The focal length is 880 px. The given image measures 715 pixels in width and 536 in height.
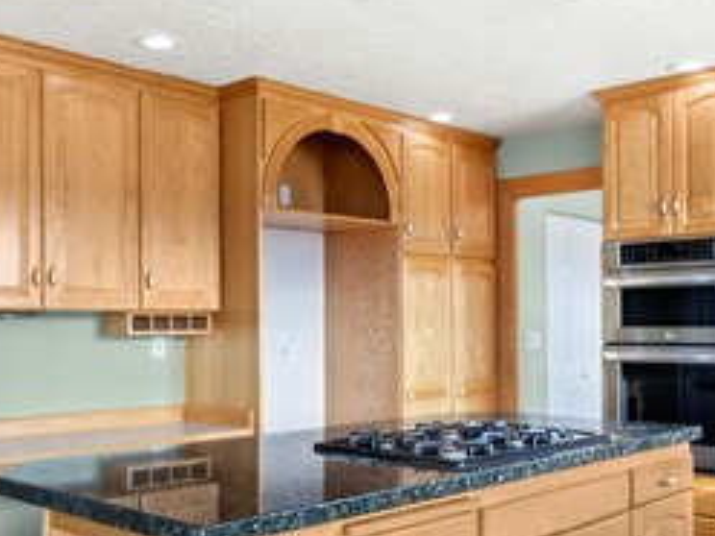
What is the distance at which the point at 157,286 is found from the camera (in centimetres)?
420

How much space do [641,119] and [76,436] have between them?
3.04 meters

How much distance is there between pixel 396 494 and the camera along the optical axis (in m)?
1.82

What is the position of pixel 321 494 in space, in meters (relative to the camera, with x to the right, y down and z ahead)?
(-0.07, 0.46, 1.77)

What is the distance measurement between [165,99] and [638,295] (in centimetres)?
244

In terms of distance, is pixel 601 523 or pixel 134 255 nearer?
pixel 601 523

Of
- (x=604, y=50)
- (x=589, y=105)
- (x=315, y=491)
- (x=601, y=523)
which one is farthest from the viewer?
(x=589, y=105)

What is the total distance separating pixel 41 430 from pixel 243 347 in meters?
0.99

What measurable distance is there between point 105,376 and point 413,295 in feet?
5.46

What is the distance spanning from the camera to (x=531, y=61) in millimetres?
3954

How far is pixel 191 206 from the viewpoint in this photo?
4.35 meters

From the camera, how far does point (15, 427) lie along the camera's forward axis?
4.02 metres

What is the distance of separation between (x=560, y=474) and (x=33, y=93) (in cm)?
275

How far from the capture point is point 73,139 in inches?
157

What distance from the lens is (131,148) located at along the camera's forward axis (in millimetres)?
4160

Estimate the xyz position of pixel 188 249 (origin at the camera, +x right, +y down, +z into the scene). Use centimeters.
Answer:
(-80, -8, 433)

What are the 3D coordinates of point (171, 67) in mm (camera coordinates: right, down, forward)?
(-825, -887, 4142)

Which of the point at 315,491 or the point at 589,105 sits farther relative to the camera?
the point at 589,105

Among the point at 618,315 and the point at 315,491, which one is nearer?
the point at 315,491

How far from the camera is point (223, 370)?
442 cm

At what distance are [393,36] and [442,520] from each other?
2.27 metres

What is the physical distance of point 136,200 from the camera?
13.7ft

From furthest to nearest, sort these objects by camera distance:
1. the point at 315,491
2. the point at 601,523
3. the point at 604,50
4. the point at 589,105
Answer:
the point at 589,105 → the point at 604,50 → the point at 601,523 → the point at 315,491
